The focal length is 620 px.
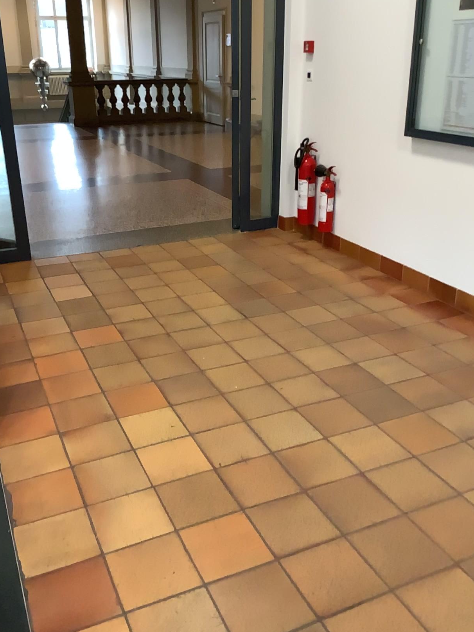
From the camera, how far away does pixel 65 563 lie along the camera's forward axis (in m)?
1.98

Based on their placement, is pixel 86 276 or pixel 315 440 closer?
pixel 315 440

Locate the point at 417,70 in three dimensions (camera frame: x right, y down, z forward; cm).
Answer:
(112, -152, 383)

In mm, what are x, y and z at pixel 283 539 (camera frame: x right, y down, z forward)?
(151, 734, 2086)

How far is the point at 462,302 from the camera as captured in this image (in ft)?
12.8

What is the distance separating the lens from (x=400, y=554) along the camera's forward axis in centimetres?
204

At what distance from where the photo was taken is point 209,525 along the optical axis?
2.14 m

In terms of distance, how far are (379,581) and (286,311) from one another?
6.86 ft

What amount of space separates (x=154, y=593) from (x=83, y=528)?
377 millimetres

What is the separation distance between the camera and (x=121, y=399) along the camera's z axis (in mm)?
2892

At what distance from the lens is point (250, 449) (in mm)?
2554

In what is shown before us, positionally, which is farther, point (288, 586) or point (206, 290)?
point (206, 290)

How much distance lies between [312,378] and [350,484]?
2.63 ft

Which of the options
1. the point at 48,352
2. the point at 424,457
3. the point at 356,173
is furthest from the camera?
the point at 356,173

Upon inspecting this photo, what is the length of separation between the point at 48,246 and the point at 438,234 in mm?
2920

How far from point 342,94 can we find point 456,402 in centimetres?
265

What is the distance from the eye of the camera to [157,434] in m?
2.64

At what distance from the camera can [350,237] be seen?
15.8 feet

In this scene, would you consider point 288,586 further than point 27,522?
No

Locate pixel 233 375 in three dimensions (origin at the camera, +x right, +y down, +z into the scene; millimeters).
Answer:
(-19, 296, 3119)

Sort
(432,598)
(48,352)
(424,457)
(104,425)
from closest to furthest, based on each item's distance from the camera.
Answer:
(432,598) → (424,457) → (104,425) → (48,352)

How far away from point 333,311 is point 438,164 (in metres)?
1.10

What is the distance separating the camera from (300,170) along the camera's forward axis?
193 inches
